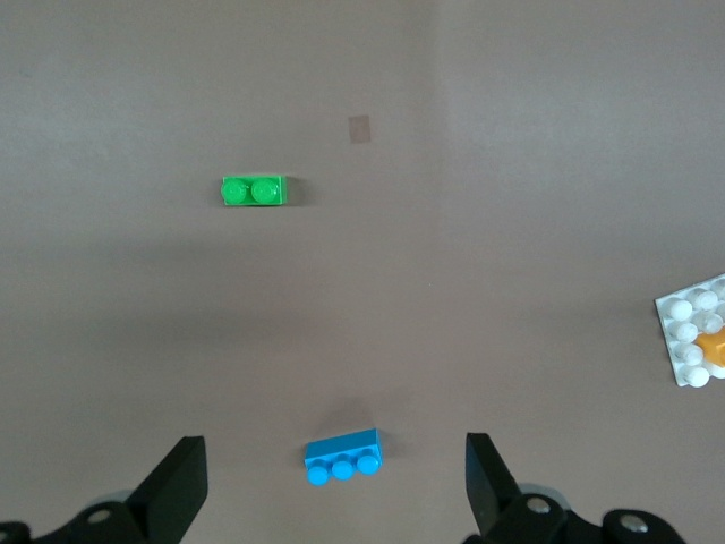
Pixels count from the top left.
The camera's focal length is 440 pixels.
- Edge to edge, how wide is the block @ (343, 456)?
[A] 5.2 centimetres
[B] 8.7 centimetres
- [A] 5.2 centimetres
- How long is the block @ (343, 456) please?
[A] 9.8 centimetres
[B] 4.6 centimetres
- [A] 9.8 centimetres
- What's the distance from my viewpoint to the block @ (343, 456)?
[A] 30.1 centimetres
[B] 16.5 centimetres
[C] 99.7 centimetres
[D] 54.8 centimetres
- [D] 54.8 centimetres
